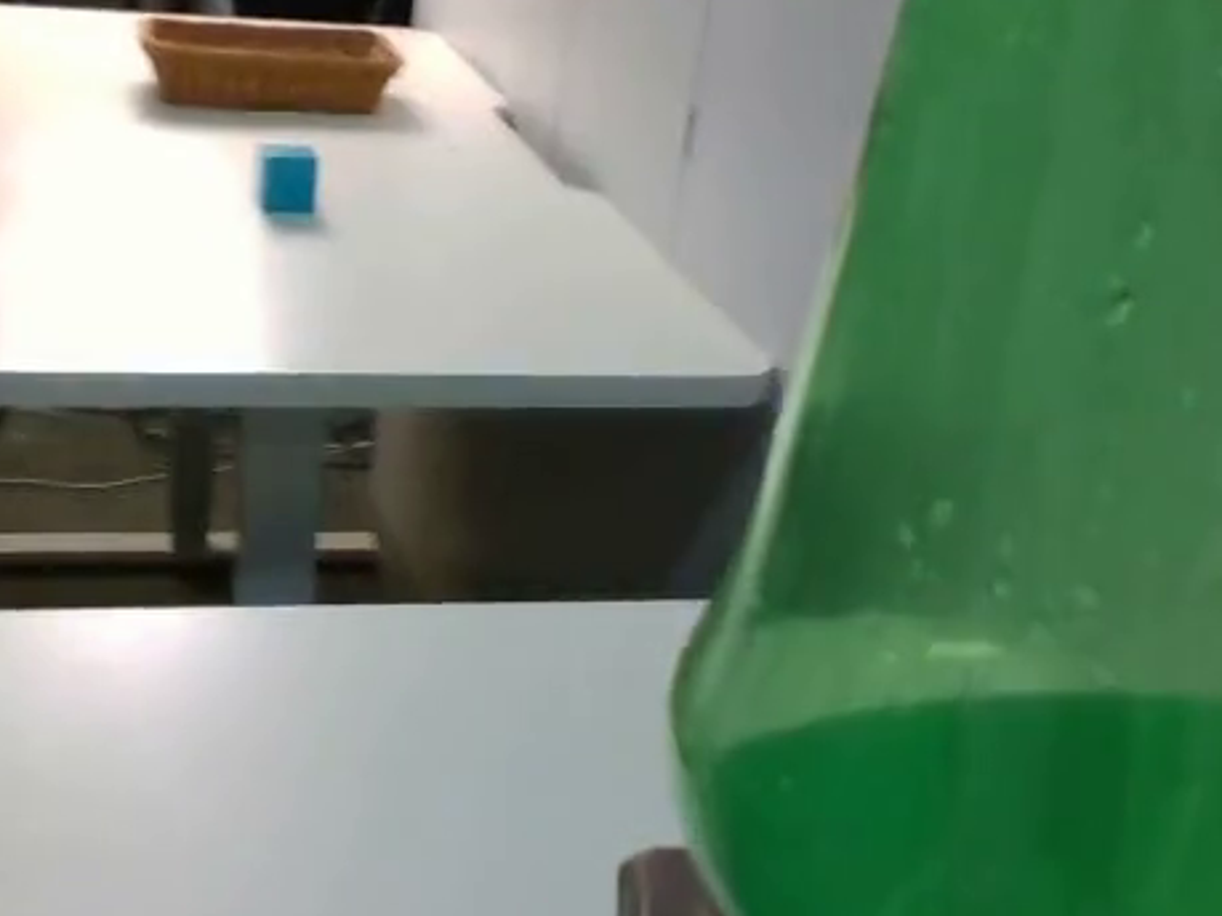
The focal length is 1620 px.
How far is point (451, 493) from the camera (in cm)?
188.4
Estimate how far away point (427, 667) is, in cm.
79.6
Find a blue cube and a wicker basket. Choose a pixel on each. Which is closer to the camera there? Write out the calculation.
Blue cube: at (286, 177), depth: about 152.5 cm
Wicker basket: at (270, 62), depth: about 191.0 cm
Depths: 152.5 < 191.0
Closer: blue cube
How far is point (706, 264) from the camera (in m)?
1.360
